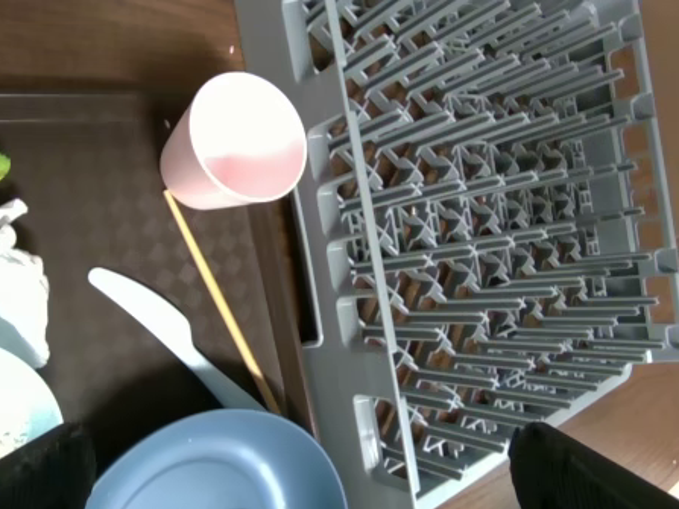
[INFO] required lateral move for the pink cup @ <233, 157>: left
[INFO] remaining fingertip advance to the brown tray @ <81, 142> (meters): 0.24
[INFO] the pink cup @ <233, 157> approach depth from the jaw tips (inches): 10
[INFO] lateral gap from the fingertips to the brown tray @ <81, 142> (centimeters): 14 left
